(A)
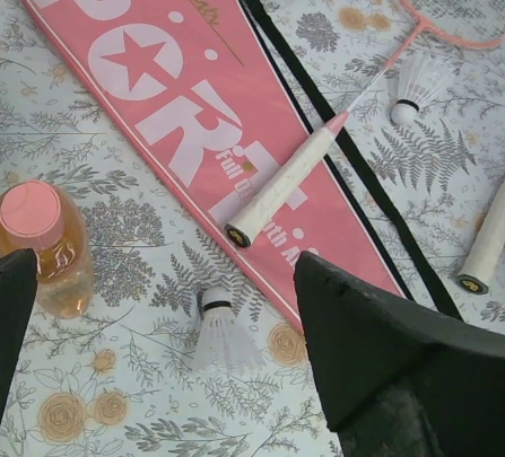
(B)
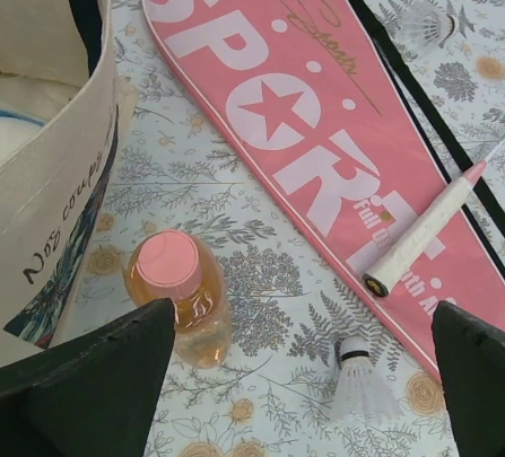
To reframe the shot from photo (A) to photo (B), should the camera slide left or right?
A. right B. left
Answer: B
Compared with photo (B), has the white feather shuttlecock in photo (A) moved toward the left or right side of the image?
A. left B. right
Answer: A
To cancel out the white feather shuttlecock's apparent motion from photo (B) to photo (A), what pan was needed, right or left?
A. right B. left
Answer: B
